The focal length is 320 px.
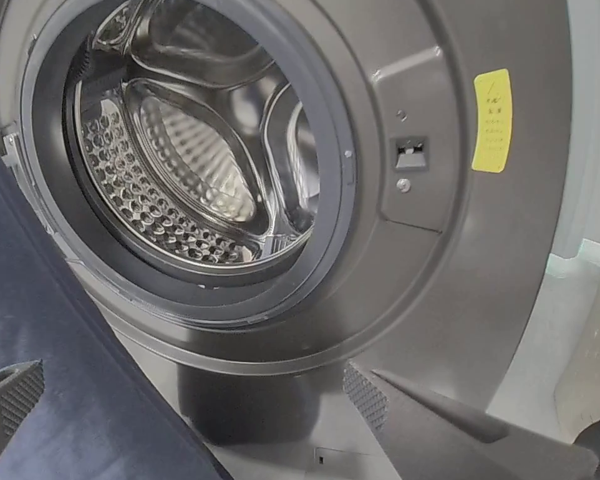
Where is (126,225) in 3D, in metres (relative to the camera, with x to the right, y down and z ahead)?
(-0.214, -0.016, 0.367)

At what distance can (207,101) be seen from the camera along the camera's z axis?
1.556ft

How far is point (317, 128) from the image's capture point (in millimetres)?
193

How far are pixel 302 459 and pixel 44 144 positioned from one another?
0.505 metres

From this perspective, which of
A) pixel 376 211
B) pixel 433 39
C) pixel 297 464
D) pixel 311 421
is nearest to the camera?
pixel 433 39

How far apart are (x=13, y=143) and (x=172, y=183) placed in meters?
0.308

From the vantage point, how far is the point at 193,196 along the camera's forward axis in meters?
0.552

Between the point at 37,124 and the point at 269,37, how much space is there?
25.0 centimetres

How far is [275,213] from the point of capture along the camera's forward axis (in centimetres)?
57.5

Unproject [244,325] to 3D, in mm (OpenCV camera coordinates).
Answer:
(-49, 80, 298)

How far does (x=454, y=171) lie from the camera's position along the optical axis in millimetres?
190

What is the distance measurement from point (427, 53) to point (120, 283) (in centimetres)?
34.4

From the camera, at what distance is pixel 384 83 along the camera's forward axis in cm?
17.5

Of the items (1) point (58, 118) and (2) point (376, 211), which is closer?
(2) point (376, 211)

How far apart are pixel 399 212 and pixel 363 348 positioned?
123mm

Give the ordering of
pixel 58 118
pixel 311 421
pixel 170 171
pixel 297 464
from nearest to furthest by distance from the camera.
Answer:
pixel 58 118 → pixel 311 421 → pixel 297 464 → pixel 170 171

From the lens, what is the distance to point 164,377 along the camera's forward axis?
0.382m

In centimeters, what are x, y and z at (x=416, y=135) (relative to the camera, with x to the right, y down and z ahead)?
(6.9, -5.7, 18.6)

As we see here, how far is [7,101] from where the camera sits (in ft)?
0.730

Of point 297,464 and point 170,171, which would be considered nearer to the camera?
point 297,464

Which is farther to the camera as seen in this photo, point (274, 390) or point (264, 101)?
point (264, 101)

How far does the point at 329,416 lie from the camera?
33.6 centimetres

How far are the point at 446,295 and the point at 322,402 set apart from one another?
0.172 m
